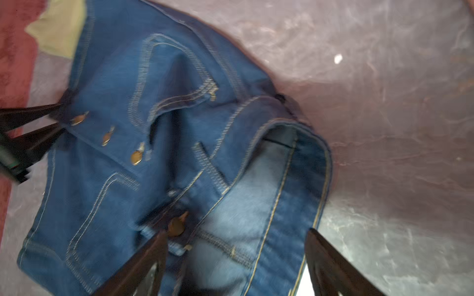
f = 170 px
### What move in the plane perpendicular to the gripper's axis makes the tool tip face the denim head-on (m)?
left: 0.08 m, up: 0.06 m

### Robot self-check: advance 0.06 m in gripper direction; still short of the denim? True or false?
true

